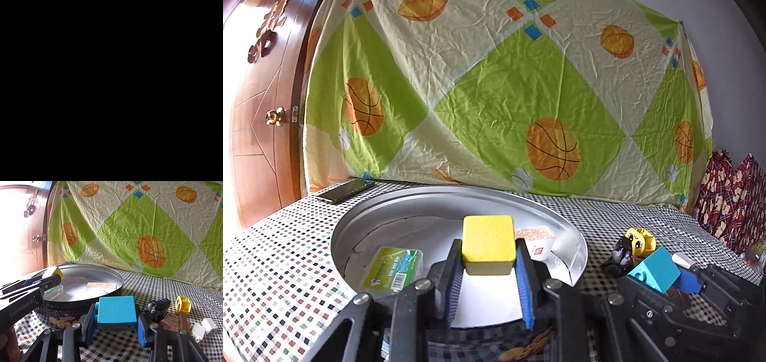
Is point (93, 245) nearer than 10 inches to the camera or not? (Y/N)
=> N
Depth of the blue block at pixel (116, 309) from the viewer? In inches, please.
=> 3.8
Depth reading at point (52, 248)? In inches, please.
=> 26.4
Find the distance between point (59, 237) and the camera. In inches, please.
=> 25.3
